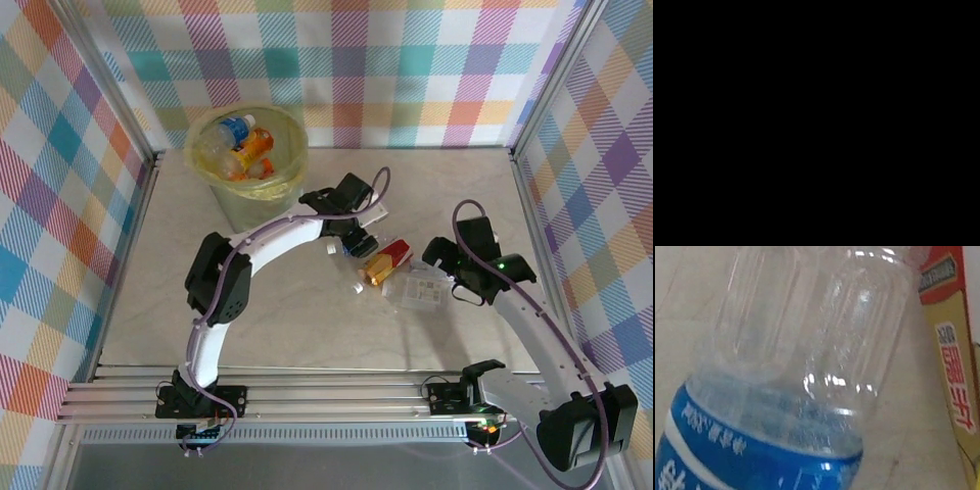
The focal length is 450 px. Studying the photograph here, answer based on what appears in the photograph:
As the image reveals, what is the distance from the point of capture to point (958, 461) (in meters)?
0.19

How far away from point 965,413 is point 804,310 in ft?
0.21

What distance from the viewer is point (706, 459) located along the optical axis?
12.9 centimetres

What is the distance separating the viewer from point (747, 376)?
0.414 ft

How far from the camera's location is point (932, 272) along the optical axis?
0.480ft

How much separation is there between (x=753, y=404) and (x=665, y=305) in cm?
8.5

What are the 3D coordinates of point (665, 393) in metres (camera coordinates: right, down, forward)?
(-0.065, 0.011, 0.191)

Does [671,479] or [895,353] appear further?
[895,353]

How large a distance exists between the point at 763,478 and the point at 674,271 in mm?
105

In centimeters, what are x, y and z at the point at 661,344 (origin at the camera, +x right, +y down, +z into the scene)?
(-6.7, -1.0, 19.0)

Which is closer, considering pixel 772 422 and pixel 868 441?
pixel 772 422

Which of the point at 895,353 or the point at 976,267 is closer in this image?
the point at 976,267

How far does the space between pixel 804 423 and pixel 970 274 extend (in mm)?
62

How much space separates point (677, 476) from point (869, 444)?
8.1 centimetres

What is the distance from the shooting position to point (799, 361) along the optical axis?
124 mm

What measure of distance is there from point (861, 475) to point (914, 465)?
0.069 ft

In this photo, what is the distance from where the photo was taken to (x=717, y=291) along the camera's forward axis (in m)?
0.19

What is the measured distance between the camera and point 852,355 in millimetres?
130

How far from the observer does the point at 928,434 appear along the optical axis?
186 mm

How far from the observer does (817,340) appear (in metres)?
0.12

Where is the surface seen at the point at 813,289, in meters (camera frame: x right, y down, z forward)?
(-0.001, -0.021, 0.121)
